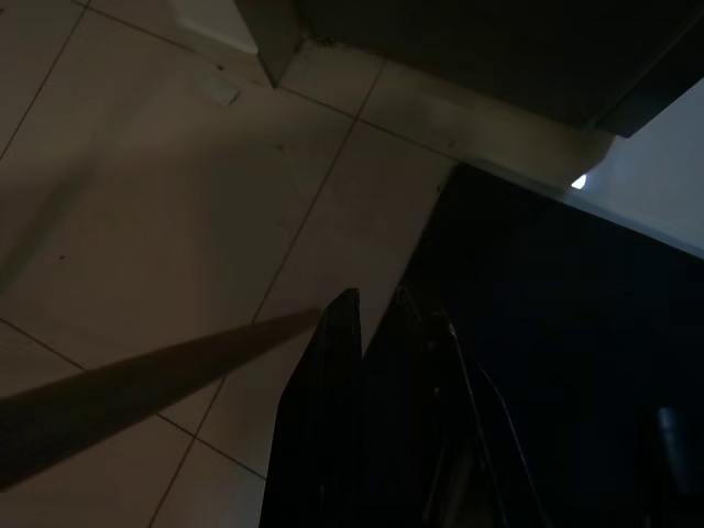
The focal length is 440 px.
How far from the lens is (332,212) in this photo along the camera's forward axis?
80.5 centimetres

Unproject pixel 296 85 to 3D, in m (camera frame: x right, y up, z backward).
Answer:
(-0.108, 0.343, -0.851)

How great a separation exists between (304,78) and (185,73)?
0.24 meters

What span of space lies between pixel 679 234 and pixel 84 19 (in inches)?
47.68

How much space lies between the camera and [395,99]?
828 millimetres

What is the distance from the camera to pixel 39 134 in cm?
89.2

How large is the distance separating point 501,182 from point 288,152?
0.39 meters

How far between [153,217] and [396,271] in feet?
1.55

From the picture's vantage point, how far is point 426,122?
816 millimetres

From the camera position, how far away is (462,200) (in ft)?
2.56

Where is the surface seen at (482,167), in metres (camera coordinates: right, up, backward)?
(0.232, 0.170, -0.788)

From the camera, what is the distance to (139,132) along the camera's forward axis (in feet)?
2.84

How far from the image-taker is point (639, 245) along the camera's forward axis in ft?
2.33

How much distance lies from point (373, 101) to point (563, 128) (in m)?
0.34

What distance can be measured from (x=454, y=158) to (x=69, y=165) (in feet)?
2.47

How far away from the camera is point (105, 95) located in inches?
34.94

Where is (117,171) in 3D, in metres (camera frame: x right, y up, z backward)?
(-0.461, 0.180, -0.859)

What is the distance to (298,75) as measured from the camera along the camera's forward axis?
0.85 metres
